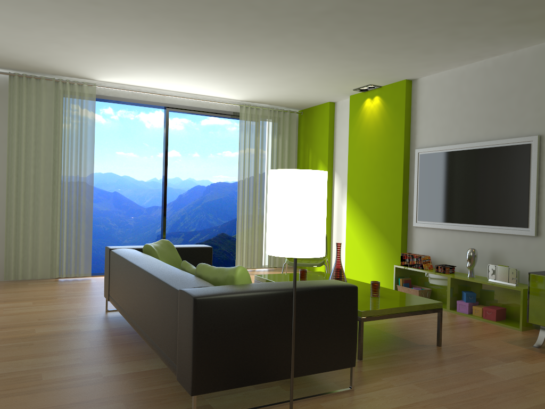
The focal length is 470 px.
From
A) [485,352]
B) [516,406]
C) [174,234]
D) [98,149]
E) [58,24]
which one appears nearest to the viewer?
[516,406]

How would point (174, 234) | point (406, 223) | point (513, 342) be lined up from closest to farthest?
1. point (513, 342)
2. point (406, 223)
3. point (174, 234)

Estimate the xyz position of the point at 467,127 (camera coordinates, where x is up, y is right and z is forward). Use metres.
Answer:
(0.83, 2.10, 5.10)

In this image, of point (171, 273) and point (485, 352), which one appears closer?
point (171, 273)

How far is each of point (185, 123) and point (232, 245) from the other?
367cm

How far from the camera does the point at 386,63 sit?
5.14m

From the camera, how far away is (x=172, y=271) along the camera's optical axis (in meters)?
3.04

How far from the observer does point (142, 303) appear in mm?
3183

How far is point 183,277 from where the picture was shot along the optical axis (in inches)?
111

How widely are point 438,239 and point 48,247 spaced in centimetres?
483

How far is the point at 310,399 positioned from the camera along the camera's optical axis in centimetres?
262

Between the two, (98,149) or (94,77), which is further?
(98,149)

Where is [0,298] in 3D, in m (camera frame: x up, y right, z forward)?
(-0.98, -2.85, 4.95)

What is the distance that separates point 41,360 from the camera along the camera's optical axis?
313 cm

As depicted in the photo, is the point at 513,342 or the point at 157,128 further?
the point at 157,128

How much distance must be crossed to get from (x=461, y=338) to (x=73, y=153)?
199 inches

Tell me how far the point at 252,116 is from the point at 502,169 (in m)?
3.92

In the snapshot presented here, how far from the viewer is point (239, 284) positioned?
2.62 m

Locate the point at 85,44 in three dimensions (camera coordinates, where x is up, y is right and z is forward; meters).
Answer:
(1.62, -1.89, 4.79)

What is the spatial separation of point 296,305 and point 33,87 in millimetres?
5037

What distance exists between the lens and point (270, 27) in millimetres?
4181

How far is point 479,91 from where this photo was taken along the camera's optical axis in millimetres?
4976

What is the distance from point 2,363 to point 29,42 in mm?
3264
